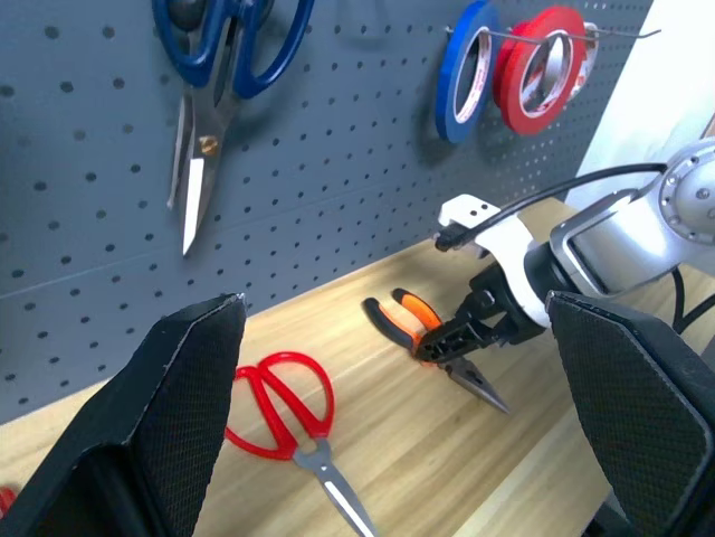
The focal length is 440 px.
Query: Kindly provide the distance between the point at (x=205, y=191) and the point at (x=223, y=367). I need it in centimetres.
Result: Around 19.8cm, point to point.
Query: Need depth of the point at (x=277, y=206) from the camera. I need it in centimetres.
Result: I'd estimate 34.5cm.
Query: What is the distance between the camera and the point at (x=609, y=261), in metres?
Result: Approximately 0.267m.
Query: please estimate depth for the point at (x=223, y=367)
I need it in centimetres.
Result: Looks like 9.0cm.
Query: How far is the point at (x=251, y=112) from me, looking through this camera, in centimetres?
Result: 28.5cm, roughly.
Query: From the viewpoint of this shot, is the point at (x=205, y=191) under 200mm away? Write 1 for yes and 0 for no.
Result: 0
